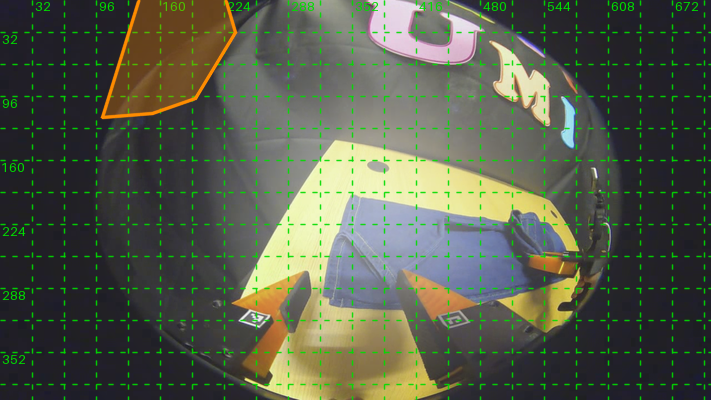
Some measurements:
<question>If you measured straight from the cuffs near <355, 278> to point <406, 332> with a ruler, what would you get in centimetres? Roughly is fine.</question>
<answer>9 cm</answer>
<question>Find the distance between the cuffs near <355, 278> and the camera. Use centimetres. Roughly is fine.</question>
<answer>18 cm</answer>
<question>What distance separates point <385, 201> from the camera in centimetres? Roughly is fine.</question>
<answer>31 cm</answer>
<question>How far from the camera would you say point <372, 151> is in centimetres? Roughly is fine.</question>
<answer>49 cm</answer>
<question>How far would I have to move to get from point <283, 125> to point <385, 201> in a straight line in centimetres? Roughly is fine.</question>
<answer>39 cm</answer>
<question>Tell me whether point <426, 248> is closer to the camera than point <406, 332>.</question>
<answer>no</answer>
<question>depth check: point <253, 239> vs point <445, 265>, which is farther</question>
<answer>point <253, 239></answer>
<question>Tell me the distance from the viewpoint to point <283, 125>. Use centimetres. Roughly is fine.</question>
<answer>45 cm</answer>
